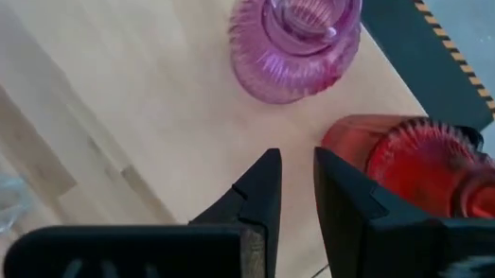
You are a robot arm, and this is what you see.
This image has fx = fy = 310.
From the fingertips, the distance to the pink vase @ (295, 14) comes to 2.0 inches.
